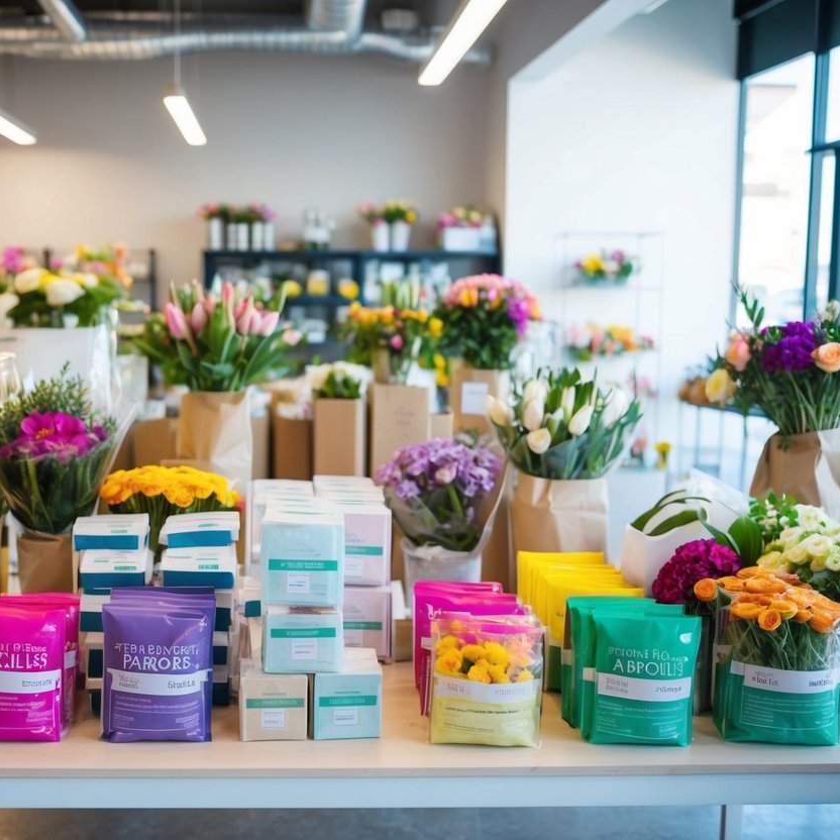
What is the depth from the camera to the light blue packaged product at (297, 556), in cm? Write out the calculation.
Opposite edges: (302, 511), (302, 606)
Actual size across the view ≈ 15.7 cm
Size in pixels = 606 - 511 = 95 px
Focal length ≈ 1020 px
Distance from the camera = focal length * actual size / size in pixels = 1020 * 15.7 / 95 = 168.6 cm
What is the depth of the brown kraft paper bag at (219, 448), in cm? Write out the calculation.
Opposite edges: (243, 390), (243, 495)
Actual size across the view ≈ 28.9 cm
Size in pixels = 495 - 390 = 105 px
Distance from the camera = focal length * actual size / size in pixels = 1020 * 28.9 / 105 = 280.7 cm
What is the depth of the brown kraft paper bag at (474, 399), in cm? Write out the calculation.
Opposite edges: (478, 368), (478, 434)
Actual size across the view ≈ 24.5 cm
Size in pixels = 434 - 368 = 66 px
Distance from the camera = focal length * actual size / size in pixels = 1020 * 24.5 / 66 = 378.6 cm
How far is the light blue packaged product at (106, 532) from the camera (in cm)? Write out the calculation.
Opposite edges: (72, 533), (149, 531)
Actual size across the view ≈ 14.6 cm
Size in pixels = sqrt((149 - 72)^2 + (533 - 531)^2) = 77 px
Distance from the camera = focal length * actual size / size in pixels = 1020 * 14.6 / 77 = 193.4 cm
